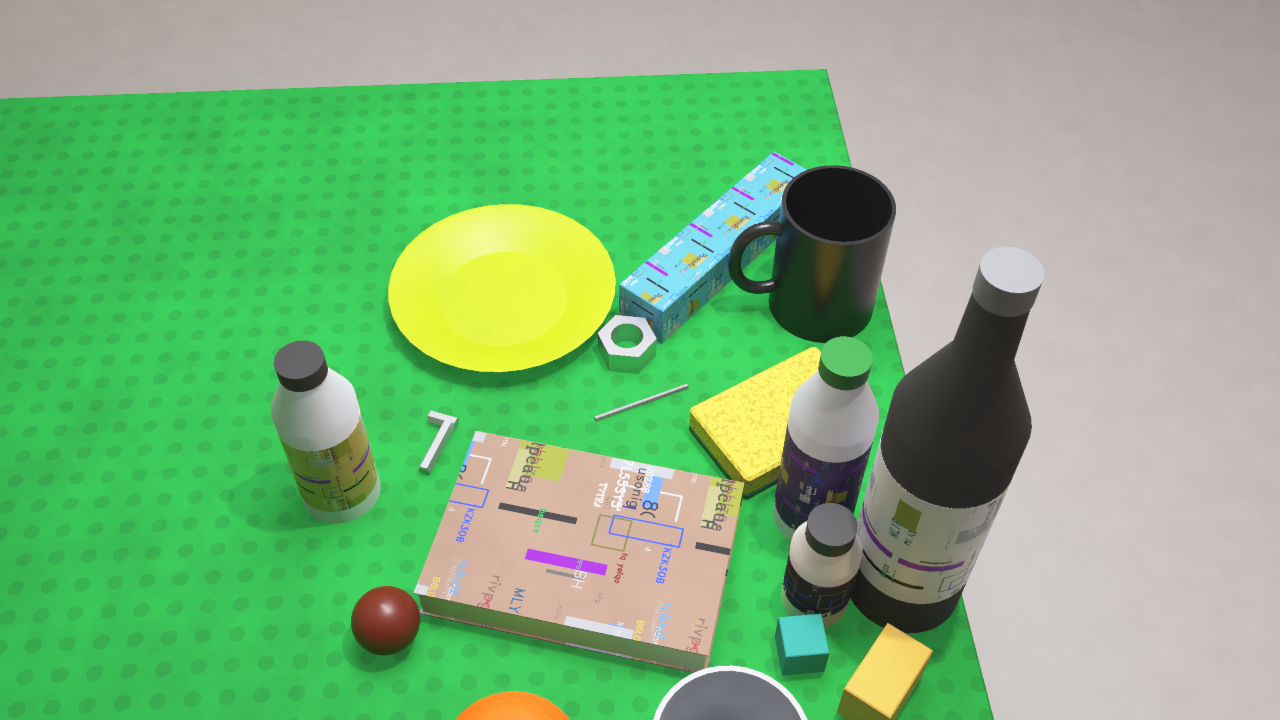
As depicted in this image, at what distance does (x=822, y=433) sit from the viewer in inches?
29.08

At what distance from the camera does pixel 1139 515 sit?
1.734 metres

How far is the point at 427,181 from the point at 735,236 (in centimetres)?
27.8

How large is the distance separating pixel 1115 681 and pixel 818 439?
3.410 feet

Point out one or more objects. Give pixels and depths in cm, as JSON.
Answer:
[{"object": "ball", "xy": [385, 620], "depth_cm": 75.3}, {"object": "plate", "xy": [501, 288], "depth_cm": 97.4}]

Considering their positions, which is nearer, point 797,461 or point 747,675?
point 747,675

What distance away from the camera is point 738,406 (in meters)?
0.875

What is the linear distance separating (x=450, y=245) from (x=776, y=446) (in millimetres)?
321

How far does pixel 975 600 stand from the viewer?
5.407ft

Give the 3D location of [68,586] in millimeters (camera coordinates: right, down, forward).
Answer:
(-375, 149, 811)

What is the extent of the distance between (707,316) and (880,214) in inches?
6.03

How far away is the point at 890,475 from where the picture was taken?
0.692 m

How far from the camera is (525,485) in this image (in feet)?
2.723

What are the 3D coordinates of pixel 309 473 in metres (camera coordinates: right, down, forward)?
(-0.213, 0.073, 0.796)

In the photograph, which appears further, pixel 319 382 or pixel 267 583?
pixel 267 583

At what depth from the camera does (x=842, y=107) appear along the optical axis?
7.494ft

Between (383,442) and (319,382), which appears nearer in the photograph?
(319,382)

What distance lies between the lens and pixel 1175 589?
1661mm
